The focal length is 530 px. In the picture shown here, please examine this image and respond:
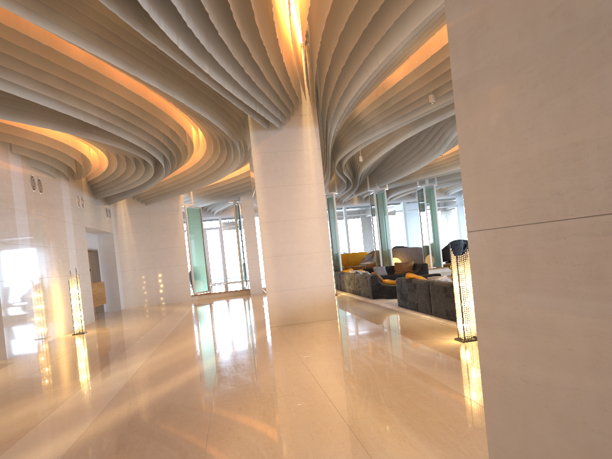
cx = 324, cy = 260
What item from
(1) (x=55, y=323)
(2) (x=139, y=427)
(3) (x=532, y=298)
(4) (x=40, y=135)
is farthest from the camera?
(1) (x=55, y=323)

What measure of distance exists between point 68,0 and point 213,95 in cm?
335

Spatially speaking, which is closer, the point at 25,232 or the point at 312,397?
the point at 312,397

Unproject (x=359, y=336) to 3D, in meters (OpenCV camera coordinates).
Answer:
(0.50, 1.08, 7.55)

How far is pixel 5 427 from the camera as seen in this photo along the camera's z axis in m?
4.61

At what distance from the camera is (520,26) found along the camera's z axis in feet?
3.17

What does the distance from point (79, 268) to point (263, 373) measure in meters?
9.59

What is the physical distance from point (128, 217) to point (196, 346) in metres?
11.9

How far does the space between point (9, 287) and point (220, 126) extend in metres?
4.59

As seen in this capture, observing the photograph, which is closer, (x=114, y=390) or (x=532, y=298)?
(x=532, y=298)

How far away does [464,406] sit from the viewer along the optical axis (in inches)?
154

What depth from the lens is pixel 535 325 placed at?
1.02 metres

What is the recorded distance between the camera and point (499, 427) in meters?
1.20

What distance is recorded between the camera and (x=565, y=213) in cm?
89

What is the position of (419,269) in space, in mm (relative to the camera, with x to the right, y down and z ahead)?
(2960, 285, 16532)

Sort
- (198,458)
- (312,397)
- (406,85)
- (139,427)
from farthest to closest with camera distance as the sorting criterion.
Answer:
(406,85) → (312,397) → (139,427) → (198,458)

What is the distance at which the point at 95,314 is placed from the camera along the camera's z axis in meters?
16.9

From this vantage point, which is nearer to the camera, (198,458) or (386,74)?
(198,458)

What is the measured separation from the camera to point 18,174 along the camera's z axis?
10077 millimetres

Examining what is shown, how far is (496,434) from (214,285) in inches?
951

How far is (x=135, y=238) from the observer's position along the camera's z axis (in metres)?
18.5

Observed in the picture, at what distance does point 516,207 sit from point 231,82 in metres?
6.76

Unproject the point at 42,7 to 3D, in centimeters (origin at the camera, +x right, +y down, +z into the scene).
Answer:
(-250, -224, 471)
